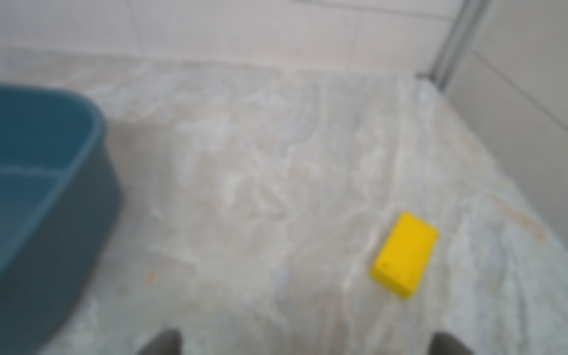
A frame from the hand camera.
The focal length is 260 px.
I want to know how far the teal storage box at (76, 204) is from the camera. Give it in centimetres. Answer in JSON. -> {"result_cm": 15.2}
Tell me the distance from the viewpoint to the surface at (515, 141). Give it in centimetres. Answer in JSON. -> {"result_cm": 29.6}
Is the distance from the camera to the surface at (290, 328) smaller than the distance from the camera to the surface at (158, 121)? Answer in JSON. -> {"result": true}
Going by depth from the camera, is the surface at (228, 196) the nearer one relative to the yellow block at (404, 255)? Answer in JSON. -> {"result": false}
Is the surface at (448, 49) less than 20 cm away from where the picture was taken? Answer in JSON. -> {"result": false}
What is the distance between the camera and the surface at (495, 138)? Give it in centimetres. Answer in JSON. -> {"result_cm": 32.4}
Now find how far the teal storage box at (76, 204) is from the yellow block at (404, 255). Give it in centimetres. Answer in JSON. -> {"result_cm": 20.8}
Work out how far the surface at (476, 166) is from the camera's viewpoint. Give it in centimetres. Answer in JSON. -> {"result_cm": 28.2}
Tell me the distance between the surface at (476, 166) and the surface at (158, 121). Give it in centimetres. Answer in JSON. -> {"result_cm": 35.8}
